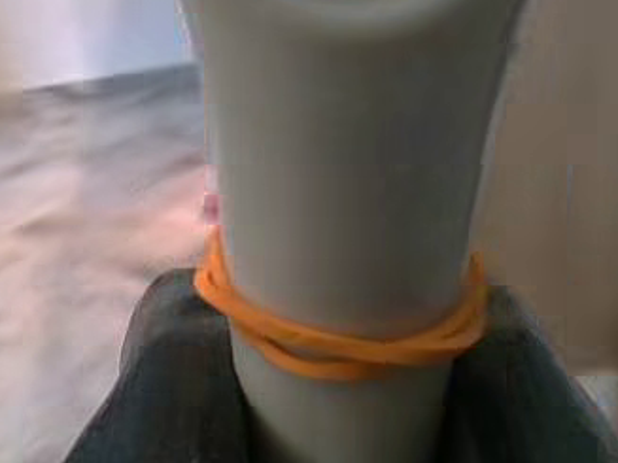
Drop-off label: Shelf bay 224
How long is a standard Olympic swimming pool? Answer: 50 metres
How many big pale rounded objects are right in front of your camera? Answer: Just one
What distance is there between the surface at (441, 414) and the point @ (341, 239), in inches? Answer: 1 inch.
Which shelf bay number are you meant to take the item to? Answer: Bay 224
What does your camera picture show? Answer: A close-up of a smooth, pale grey rounded object with an orange band around it, between dark shapes on either side.
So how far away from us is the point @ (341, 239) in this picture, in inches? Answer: 2 inches.
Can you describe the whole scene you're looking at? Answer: A smooth, pale grey object fills the middle of the view, with an orange band looped around its lower part and dark shapes on both sides. Behind it on the left is a blurry, crumpled-looking greyish-pink surface, and on the right is a plain brownish area.
